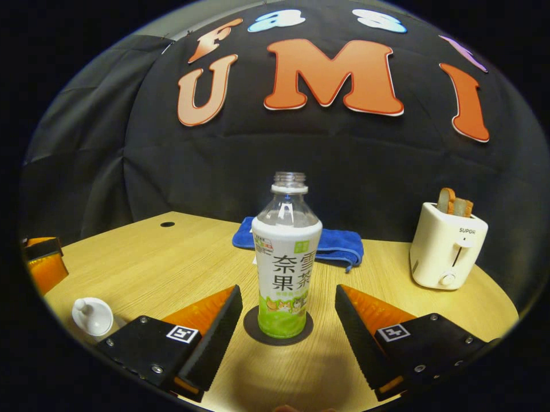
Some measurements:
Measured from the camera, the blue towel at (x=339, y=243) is 353 mm away.
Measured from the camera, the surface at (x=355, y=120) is 335 mm away.
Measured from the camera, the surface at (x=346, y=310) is 102 mm away.
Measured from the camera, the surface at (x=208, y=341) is 65 mm away.
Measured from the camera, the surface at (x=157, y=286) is 230 mm away.
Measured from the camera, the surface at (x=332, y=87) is 325 mm away.
